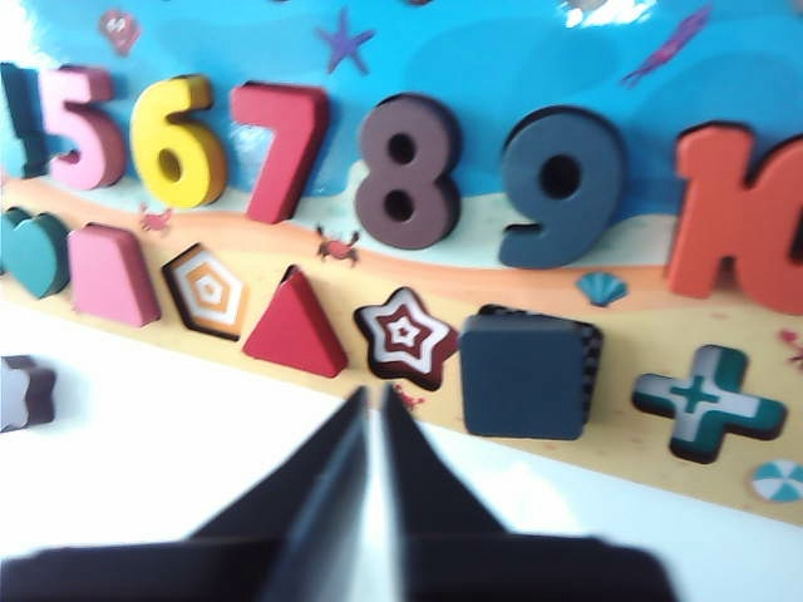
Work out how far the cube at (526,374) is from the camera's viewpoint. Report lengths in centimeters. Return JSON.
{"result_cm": 14.8}
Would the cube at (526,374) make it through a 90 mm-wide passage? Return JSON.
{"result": true}
